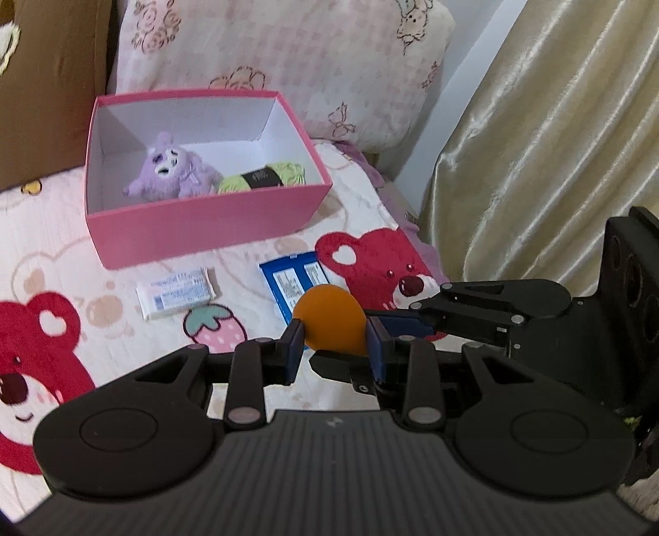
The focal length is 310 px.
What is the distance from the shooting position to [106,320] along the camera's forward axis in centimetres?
26.9

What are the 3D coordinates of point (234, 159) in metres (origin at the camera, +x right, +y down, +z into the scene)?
(-0.159, -0.154, 0.464)

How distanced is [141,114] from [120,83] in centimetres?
6.1

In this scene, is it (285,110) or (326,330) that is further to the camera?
(285,110)

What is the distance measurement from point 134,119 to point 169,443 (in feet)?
1.459

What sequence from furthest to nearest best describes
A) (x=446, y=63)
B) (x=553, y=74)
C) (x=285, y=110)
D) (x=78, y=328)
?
1. (x=446, y=63)
2. (x=553, y=74)
3. (x=285, y=110)
4. (x=78, y=328)

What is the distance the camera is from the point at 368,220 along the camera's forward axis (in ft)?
1.676

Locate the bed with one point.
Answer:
[54,230]

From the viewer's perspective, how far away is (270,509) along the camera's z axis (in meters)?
0.036

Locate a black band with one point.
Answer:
(263, 177)

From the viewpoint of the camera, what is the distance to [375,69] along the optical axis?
482 mm

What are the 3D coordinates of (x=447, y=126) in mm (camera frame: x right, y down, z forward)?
(363, -405, 868)

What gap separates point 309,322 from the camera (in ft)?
0.540

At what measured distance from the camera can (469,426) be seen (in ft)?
0.177

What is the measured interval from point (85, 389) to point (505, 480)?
0.355m

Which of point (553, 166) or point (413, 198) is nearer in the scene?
point (553, 166)

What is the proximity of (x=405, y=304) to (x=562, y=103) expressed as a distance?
0.607 m

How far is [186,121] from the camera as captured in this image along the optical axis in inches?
15.62

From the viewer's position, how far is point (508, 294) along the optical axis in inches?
6.45
